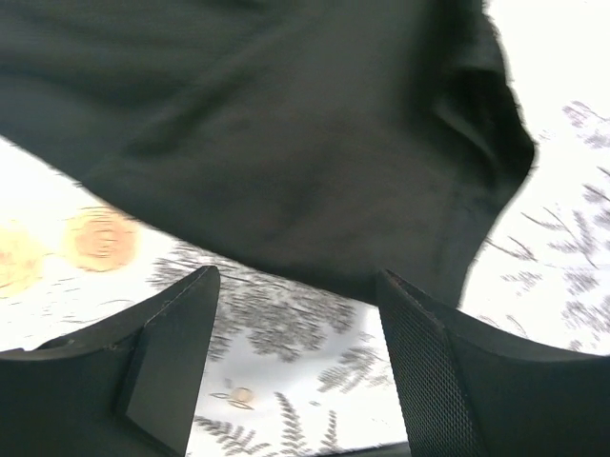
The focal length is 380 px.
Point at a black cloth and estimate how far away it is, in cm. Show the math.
Location: (327, 143)
Edge pixels: (30, 151), (533, 151)
Span in the image = 533 − 30 = 503 px
Actual span ≈ 19.9 cm
Distance from the camera = focal length × actual span ÷ span in the image = 380 × 19.9 ÷ 503 = 15.0 cm
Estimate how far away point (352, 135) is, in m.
0.147
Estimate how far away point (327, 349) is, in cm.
16.7
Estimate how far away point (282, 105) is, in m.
0.143
